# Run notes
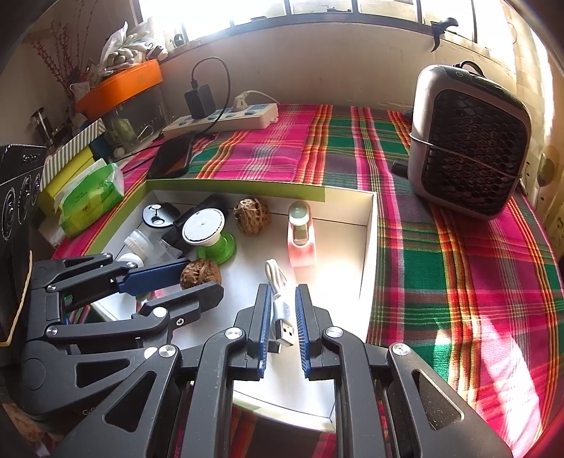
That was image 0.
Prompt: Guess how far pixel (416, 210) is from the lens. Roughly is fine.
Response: 17 cm.

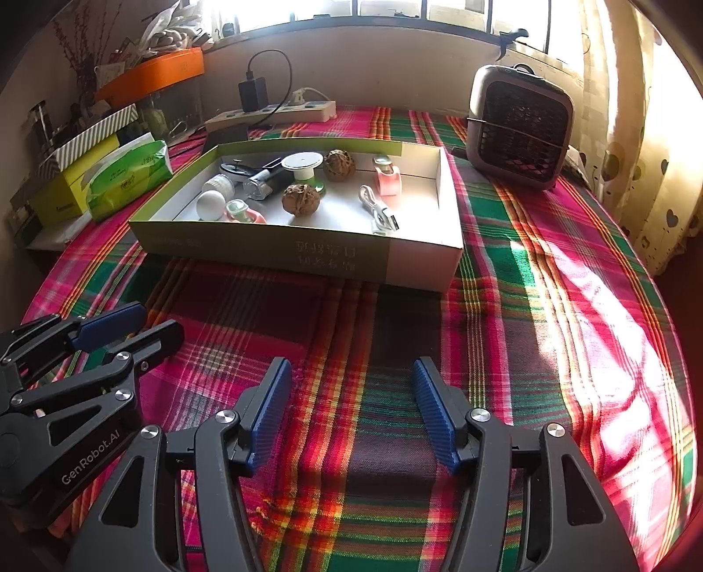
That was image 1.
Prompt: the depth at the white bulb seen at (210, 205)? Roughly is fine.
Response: 19 cm.

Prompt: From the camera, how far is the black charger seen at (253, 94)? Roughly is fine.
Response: 37 cm.

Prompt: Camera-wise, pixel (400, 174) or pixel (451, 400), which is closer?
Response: Pixel (451, 400).

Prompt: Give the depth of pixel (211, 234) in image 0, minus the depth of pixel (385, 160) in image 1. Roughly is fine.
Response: -7 cm.

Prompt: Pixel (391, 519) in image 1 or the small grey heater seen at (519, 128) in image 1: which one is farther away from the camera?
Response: The small grey heater seen at (519, 128) in image 1.

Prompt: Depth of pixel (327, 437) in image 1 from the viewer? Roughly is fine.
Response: 11 cm.

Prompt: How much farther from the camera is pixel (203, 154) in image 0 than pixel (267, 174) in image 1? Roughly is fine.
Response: 9 cm.

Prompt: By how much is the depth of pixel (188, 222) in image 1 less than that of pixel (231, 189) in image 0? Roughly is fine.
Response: 4 cm.

